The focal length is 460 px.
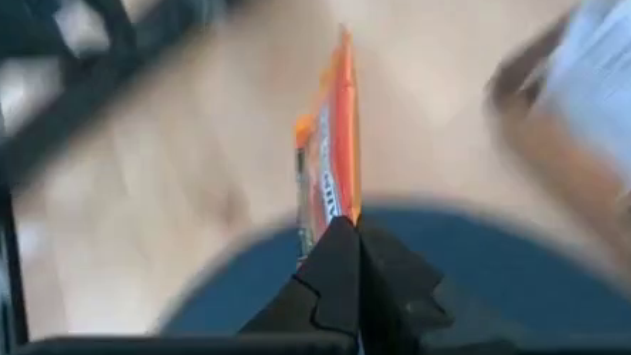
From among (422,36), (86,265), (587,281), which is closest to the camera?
(587,281)

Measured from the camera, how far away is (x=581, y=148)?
0.687ft

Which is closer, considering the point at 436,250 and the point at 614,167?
the point at 614,167

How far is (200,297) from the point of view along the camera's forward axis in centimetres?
33.2

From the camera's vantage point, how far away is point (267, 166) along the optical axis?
13.73 inches

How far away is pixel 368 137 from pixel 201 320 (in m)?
0.17

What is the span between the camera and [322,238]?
0.300 ft

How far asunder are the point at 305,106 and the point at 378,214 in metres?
0.11

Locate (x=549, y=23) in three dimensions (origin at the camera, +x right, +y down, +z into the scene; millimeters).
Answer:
(147, -97, 286)

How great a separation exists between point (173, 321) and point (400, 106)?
22.1 cm

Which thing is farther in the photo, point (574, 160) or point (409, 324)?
point (574, 160)

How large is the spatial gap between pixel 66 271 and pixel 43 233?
0.200 feet

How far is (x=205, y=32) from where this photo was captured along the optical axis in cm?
43.8

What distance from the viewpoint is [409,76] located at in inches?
12.58

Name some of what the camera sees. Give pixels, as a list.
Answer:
- tea sachet (334,143)

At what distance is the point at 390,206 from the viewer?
29.1 cm

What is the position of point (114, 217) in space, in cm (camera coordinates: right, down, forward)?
(-17.5, 3.5, 40.6)

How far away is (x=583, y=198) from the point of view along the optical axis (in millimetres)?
202
